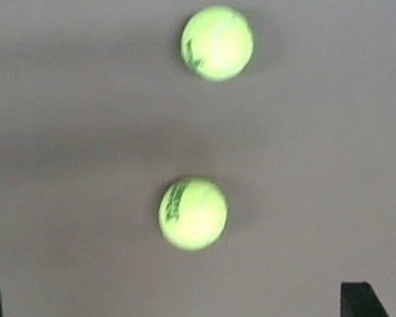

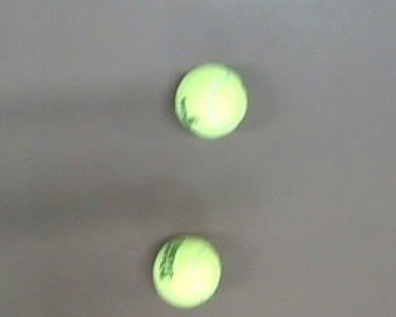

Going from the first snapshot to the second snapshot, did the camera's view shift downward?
no

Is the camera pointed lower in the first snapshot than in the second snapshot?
yes

